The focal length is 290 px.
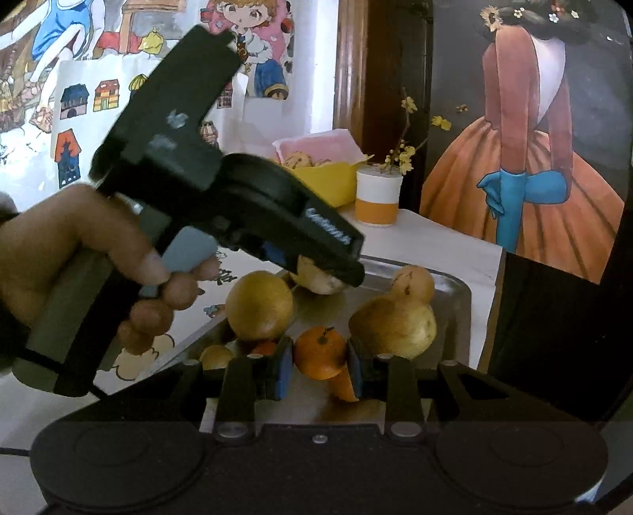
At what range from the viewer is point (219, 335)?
0.756 ft

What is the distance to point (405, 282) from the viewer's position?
27.3cm

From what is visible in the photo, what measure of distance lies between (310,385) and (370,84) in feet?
2.144

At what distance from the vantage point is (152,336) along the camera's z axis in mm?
123

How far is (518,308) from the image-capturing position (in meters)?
0.718

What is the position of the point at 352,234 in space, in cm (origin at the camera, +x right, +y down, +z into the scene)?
(1.7, -2.0, 15.0)

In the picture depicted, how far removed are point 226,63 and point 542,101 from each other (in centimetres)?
77.9

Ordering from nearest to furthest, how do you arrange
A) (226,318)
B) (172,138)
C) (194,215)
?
1. (172,138)
2. (194,215)
3. (226,318)

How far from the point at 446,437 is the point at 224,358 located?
0.543ft

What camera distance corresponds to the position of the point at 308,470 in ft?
0.146

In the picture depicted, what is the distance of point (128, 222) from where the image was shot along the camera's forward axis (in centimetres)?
10.3

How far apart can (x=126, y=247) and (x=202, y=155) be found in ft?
0.157

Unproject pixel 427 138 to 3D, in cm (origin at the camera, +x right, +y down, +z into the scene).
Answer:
(29.4, -36.9, 71.7)

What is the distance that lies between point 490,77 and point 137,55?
0.773 m

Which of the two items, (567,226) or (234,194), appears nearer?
(234,194)

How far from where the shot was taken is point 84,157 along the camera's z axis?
29.2cm

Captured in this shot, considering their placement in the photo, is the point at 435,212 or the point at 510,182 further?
the point at 435,212

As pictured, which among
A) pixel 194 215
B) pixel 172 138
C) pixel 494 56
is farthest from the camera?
pixel 494 56

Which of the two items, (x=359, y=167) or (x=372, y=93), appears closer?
(x=359, y=167)

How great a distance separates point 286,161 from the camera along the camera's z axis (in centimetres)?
51.2

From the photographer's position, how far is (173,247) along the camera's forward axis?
0.427 feet

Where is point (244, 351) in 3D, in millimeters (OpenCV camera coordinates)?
(-60, 61, 223)

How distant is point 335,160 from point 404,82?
411 millimetres
